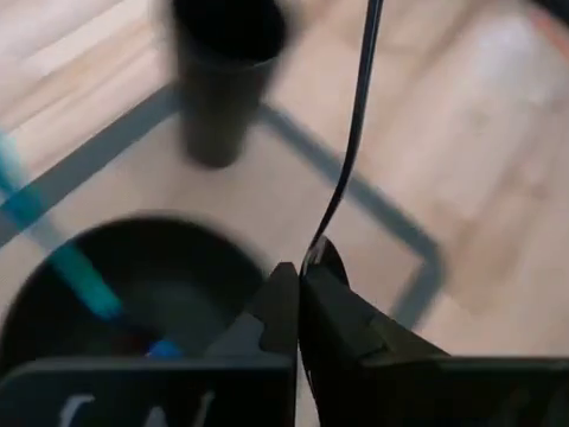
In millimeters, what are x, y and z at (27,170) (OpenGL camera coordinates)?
(-193, 33, -278)

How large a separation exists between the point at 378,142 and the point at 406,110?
0.057 meters

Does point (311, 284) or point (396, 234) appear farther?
point (396, 234)

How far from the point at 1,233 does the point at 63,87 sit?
13.1 cm

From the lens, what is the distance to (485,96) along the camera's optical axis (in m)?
0.443

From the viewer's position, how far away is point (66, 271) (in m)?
0.206

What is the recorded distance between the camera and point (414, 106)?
1.337 ft

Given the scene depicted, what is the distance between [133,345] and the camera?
0.239 m

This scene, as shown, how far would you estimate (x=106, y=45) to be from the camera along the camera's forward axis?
0.335 m

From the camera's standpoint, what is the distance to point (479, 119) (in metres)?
0.427

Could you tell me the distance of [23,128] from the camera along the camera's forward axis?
0.288 meters

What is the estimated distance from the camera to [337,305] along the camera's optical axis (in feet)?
0.255

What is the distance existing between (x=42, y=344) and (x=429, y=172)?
1.133ft

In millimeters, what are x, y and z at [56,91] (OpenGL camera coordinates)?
(-189, 101, -307)

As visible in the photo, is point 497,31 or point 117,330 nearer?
point 117,330

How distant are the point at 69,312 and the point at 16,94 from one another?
19.6cm

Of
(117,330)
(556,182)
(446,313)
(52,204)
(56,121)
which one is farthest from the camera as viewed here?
(556,182)

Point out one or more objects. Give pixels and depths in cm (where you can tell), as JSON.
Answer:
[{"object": "cup", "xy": [222, 71], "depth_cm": 20.0}, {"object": "utensil", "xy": [356, 119]}]
